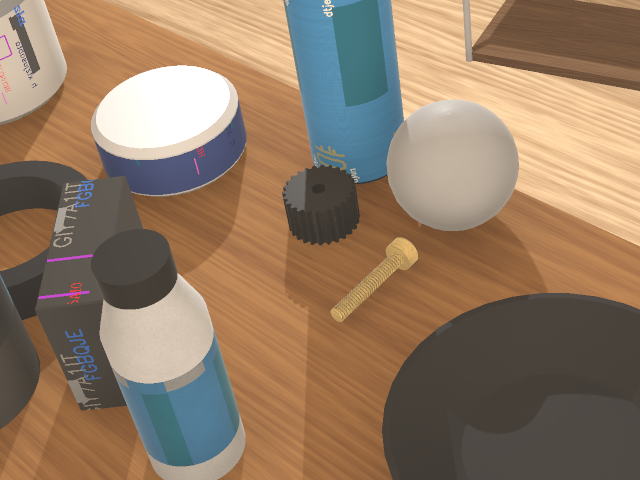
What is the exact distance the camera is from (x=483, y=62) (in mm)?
1839

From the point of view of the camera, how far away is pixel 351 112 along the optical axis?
22.34 inches

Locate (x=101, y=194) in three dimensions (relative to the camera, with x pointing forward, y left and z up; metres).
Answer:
(0.518, 0.102, 0.021)

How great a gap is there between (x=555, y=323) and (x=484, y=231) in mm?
86

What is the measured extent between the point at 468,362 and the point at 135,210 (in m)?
0.18

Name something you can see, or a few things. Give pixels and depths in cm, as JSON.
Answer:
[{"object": "ball", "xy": [452, 165], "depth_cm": 52.3}, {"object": "gear", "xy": [321, 204], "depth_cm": 56.4}]

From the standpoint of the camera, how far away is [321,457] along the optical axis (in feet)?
1.57

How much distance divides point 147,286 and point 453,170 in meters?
0.18

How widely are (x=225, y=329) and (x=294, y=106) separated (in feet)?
0.59

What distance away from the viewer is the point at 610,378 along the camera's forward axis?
18.91 inches

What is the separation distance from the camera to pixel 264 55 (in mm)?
1945

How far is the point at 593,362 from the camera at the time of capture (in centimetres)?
48.6

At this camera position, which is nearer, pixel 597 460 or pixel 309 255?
pixel 597 460

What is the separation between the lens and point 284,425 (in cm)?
49.4

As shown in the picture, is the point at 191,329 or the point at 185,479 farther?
the point at 185,479

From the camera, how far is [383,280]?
54.1cm

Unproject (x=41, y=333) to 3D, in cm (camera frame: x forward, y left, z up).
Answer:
(55.7, 14.0, -4.7)
